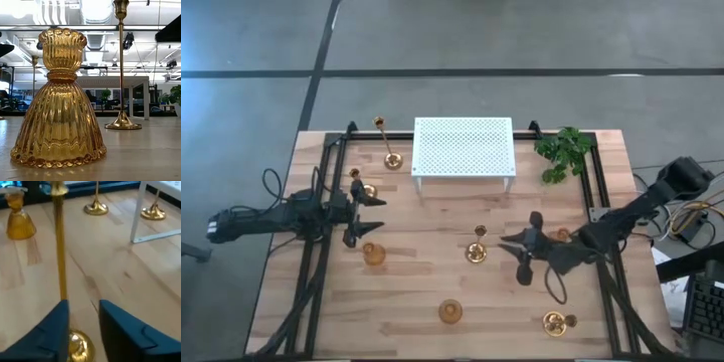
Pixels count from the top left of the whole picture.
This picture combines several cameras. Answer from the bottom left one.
Taking the spot at pixel (63, 360) as the closer one, how much farther is the spot at pixel (80, 238)?
Options: 15 inches | 8 inches
15 inches
From the viewpoint of this shot, is the spot at pixel (115, 349) under 1.9 inches away?
Options: Yes | No
No
Let me know the depth of the spot at pixel (107, 323).
Options: 2 inches | 1 inch | 6 inches | 4 inches
4 inches
Estimate the camera's range to the spot at pixel (166, 307).
Options: 12 inches | 6 inches
12 inches
What's the 3D distance the spot at pixel (63, 360) to the spot at pixel (137, 215)?
Options: 15 inches | 9 inches
15 inches
From where the camera stands, is the spot at pixel (29, 196) or the spot at pixel (137, 215) closer?
Options: the spot at pixel (137, 215) | the spot at pixel (29, 196)
the spot at pixel (137, 215)
distance the spot at pixel (166, 307) and the spot at pixel (107, 323)
Options: 10 inches | 18 inches | 5 inches | 3 inches
10 inches
